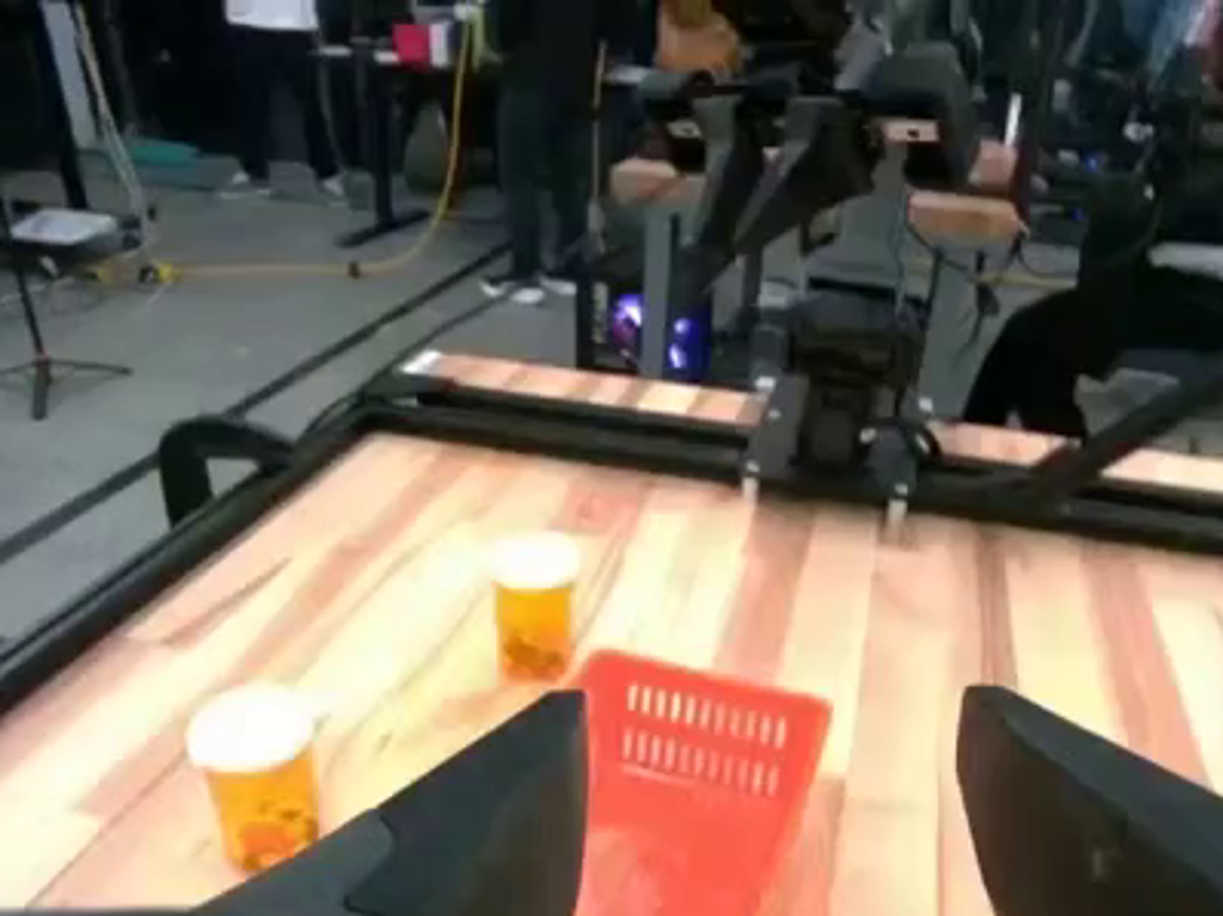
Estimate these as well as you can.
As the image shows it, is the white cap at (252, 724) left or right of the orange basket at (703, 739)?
left
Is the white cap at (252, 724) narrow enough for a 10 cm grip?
yes
